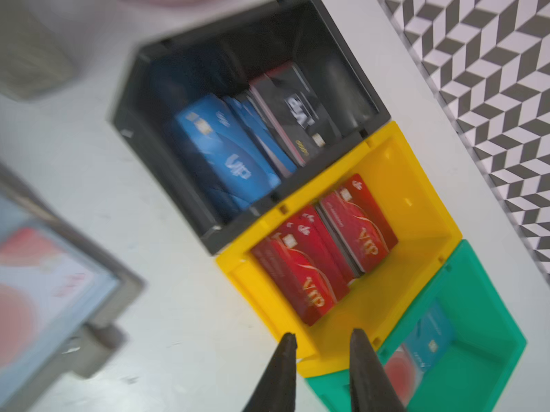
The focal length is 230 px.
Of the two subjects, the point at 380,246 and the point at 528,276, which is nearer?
the point at 380,246

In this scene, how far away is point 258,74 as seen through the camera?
0.231m

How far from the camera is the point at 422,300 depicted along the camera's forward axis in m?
0.159

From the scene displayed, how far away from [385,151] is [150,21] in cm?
24.8

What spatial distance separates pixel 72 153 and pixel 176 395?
7.82 inches

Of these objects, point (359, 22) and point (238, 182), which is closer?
point (238, 182)

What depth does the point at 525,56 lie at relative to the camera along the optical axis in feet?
0.749

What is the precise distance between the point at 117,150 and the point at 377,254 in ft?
0.831

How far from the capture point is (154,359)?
0.197 meters

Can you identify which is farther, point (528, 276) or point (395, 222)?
point (528, 276)

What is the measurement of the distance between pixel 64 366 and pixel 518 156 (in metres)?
0.526

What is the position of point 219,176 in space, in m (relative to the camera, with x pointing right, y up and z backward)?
(-0.044, 0.022, -0.210)

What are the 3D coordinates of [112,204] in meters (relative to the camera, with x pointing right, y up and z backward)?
(-0.128, 0.000, -0.213)

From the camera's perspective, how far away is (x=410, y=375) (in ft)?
0.686

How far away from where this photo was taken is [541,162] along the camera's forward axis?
0.846 ft

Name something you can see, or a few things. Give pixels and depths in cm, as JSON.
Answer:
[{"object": "black bin", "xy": [123, 117], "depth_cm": 18.4}, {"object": "green bin", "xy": [480, 321], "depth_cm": 19.8}, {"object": "red circle", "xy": [403, 376], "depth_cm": 20.8}, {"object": "yellow bin", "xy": [408, 199], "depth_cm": 19.8}]

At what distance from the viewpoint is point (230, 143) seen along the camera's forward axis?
0.215m

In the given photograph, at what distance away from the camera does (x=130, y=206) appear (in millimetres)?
215
